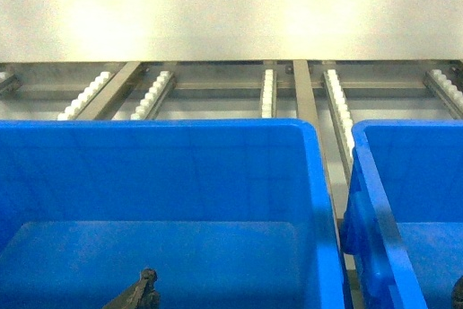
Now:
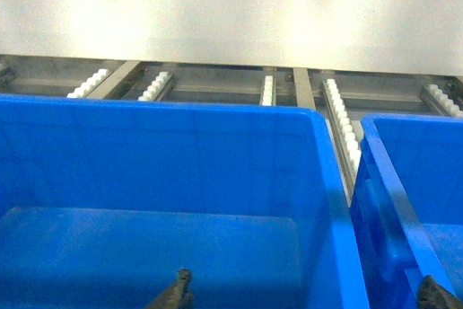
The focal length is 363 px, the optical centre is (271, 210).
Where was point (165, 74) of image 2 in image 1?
[166, 73]
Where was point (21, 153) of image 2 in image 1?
[29, 173]
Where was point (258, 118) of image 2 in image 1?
[251, 131]
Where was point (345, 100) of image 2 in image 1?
[347, 90]
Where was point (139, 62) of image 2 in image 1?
[140, 63]
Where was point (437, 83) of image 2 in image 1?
[441, 67]
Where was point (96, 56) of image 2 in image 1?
[98, 59]
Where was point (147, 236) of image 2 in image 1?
[152, 246]
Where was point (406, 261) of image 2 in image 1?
[389, 278]
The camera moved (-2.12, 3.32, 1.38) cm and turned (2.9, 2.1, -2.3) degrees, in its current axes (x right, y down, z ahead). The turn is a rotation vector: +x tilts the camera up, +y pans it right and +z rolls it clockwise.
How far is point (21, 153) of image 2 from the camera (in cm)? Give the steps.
Same point in image 1: (29, 173)
Lens distortion: small
With the camera's turn undone = (29, 173) rotated by (-2.9, -2.1, 2.3) degrees = (12, 181)
Disparity in y = 181 − 153 = 28 px
Pixels from centre = 181 − 210 = -29 px
Depth = (focal length × move down − pixels from centre × move ahead) / disparity = (363 × 3.32 − (-29) × 1.38) / 28 = (1205.16 − (-40.02)) / 28 = 1245.18 / 28 = 44.5 cm
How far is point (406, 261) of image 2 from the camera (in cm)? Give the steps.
Same point in image 1: (389, 278)
Lens distortion: small
With the camera's turn undone = (389, 278) rotated by (-2.9, -2.1, 2.3) degrees = (372, 301)
Disparity in y = 301 − 261 = 40 px
Pixels from centre = 301 − 210 = 91 px
Depth = (focal length × move down − pixels from centre × move ahead) / disparity = (363 × 3.32 − 91 × 1.38) / 40 = (1205.16 − 125.58) / 40 = 1079.58 / 40 = 27.0 cm
